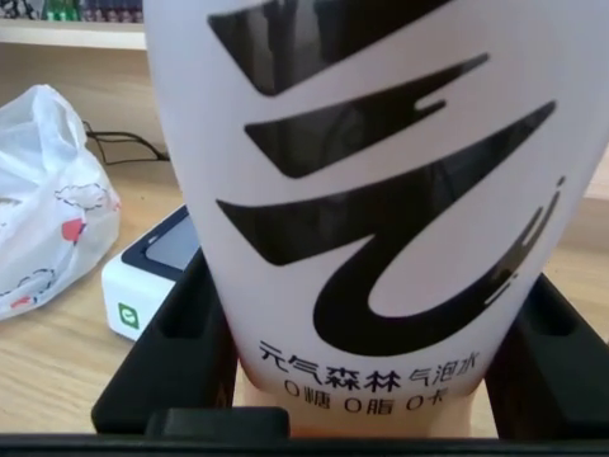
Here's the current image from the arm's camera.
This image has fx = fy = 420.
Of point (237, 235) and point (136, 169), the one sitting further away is point (136, 169).
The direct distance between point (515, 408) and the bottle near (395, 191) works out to 5.5 cm.
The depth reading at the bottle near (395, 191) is 5.2 cm.
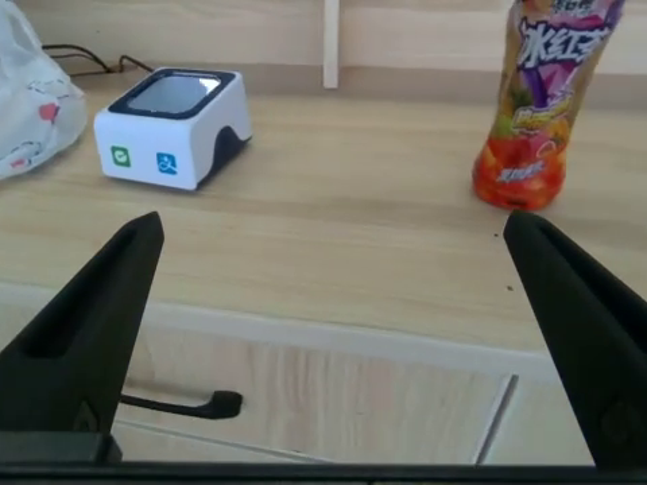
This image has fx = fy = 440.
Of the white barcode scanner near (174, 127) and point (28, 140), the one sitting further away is point (28, 140).
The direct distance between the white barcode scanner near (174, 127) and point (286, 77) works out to 30.5 cm.
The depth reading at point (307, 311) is 25.2 cm.
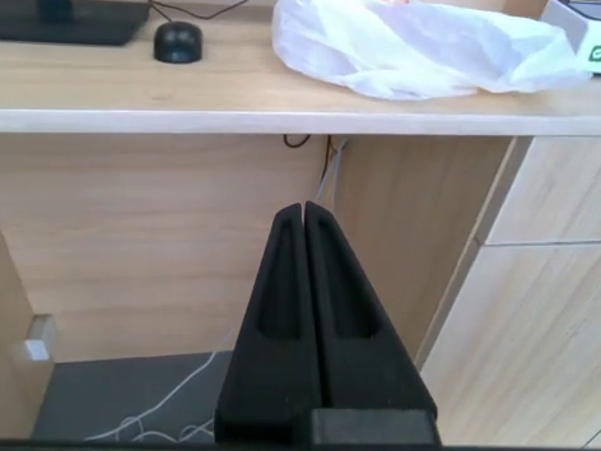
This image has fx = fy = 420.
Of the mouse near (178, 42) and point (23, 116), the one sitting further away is the mouse near (178, 42).
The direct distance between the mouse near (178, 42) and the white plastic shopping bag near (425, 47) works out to 24.1 cm.
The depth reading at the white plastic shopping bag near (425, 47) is 36.6 cm.
